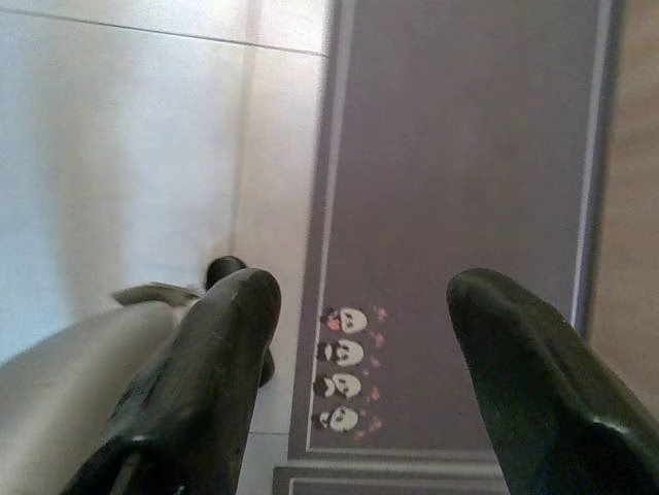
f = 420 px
Is it more than 800 mm from the camera to pixel 379,133? True or false?
Answer:
False.
the depth at the grey mat at pixel 463,185? No need to be exact.
Answer:
619 mm.
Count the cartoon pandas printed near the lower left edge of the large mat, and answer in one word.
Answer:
Four
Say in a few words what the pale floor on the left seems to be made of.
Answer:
Smooth ceramic or stone tiles
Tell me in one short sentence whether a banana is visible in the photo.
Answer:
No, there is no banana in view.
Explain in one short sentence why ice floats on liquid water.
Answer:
Ice floats because it is less dense than liquid water.
